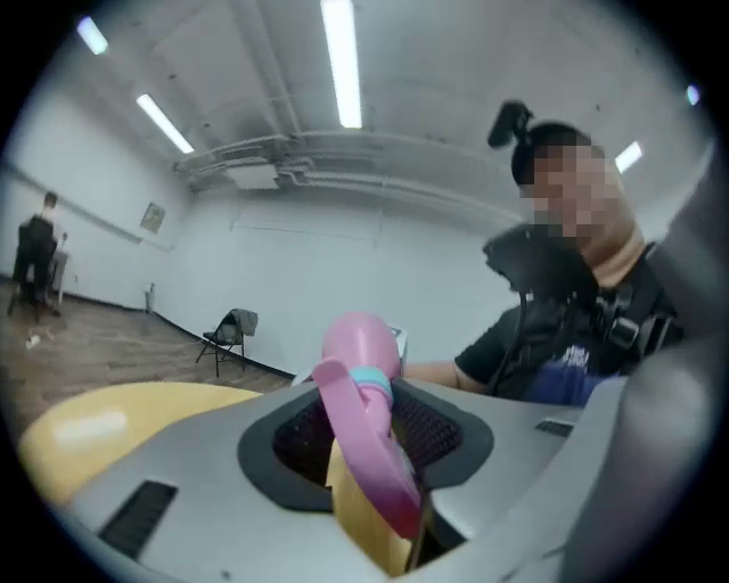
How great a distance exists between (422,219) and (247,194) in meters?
3.863

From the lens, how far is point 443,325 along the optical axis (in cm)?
262.6

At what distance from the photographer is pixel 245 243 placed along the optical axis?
298.3 cm

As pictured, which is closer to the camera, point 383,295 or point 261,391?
point 261,391

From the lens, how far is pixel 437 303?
2.693 meters

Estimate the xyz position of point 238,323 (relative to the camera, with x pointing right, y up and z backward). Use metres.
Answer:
(-1.705, -0.474, -2.042)

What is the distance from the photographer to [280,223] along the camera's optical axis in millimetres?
3034

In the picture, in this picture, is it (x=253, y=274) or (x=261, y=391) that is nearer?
(x=261, y=391)

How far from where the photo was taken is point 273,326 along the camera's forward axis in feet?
8.737

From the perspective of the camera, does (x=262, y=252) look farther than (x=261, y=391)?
Yes

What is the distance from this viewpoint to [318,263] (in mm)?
2858

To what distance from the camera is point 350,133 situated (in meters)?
1.864

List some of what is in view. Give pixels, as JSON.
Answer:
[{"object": "teal collar", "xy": [373, 375]}, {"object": "pink trigger", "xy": [365, 444]}]

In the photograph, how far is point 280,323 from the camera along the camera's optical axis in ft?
8.761

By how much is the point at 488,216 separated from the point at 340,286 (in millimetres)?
3093

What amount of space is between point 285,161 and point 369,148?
5.134ft

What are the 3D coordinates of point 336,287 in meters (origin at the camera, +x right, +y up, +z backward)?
(-0.429, 0.033, -2.773)

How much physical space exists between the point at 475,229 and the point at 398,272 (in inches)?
73.40
